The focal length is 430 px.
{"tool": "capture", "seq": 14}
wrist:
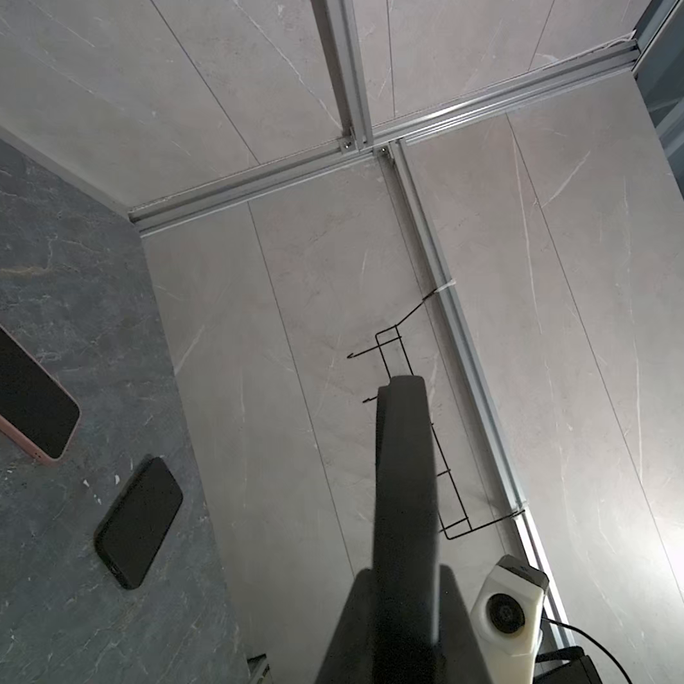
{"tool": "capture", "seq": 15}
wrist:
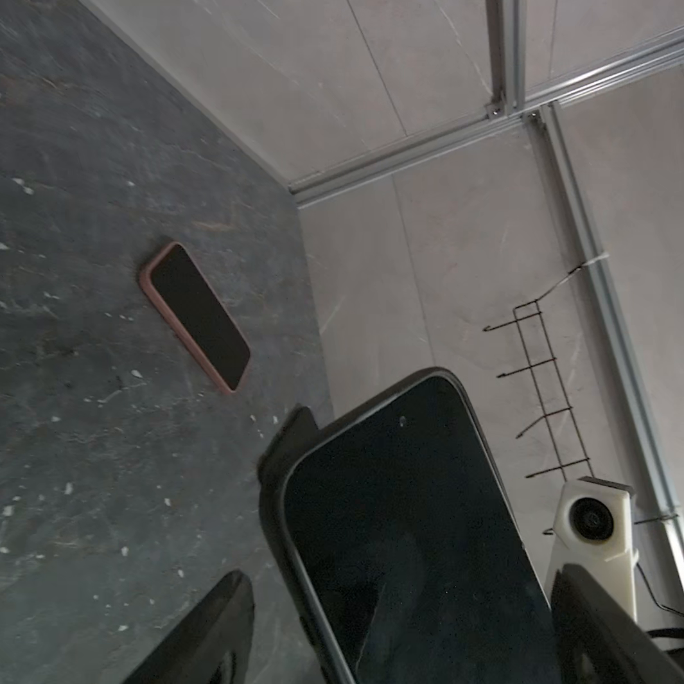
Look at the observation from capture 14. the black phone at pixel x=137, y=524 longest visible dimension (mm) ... 146
